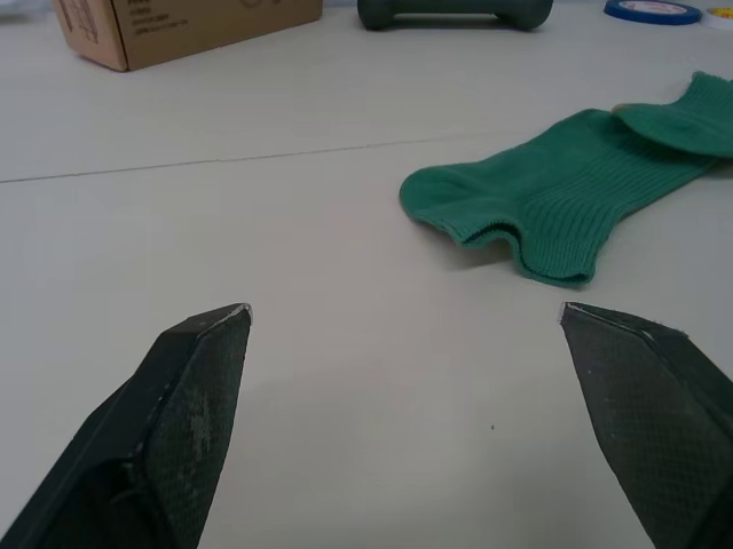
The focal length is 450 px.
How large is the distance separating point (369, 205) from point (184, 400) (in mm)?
164

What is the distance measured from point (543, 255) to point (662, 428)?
124 millimetres

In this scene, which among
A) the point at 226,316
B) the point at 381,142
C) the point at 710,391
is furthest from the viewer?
the point at 381,142

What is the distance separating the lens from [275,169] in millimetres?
241

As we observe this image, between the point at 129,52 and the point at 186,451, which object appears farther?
the point at 129,52

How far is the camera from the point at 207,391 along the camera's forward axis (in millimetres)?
73

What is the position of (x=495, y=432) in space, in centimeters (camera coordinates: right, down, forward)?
(3.3, 4.2, 11.7)

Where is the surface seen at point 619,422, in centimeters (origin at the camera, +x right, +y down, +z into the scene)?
(4.4, 2.6, 7.9)

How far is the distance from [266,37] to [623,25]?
16.92 inches

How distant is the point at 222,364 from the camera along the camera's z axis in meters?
0.081

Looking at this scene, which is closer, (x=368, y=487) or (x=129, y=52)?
(x=368, y=487)

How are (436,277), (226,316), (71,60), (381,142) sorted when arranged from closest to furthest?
(226,316)
(436,277)
(381,142)
(71,60)

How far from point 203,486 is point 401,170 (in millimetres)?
201

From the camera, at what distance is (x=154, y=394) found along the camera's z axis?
0.061 meters

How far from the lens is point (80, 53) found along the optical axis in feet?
1.243

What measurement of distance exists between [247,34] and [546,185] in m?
0.360

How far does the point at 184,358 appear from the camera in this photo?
0.067 meters

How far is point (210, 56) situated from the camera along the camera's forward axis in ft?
1.321

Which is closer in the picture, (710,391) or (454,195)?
(710,391)

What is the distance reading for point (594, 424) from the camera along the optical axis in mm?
87

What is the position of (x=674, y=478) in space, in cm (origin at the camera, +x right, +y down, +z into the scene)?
(4.5, 3.0, 6.5)

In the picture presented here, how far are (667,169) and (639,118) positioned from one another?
0.123 feet

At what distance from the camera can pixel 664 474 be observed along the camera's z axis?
0.219ft
